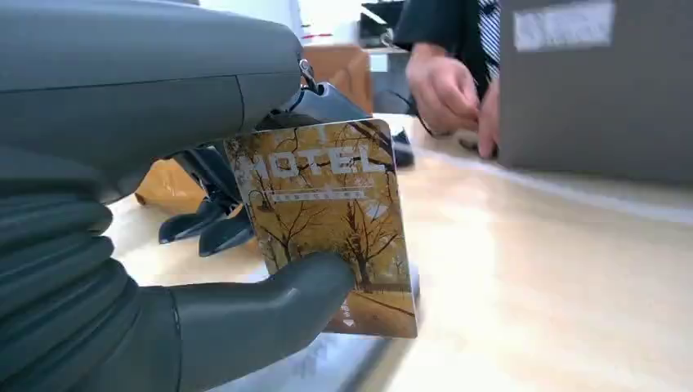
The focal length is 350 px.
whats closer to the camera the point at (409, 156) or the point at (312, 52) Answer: the point at (312, 52)
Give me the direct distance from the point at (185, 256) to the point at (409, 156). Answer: 10.5 inches
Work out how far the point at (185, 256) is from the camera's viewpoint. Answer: 11.2 inches
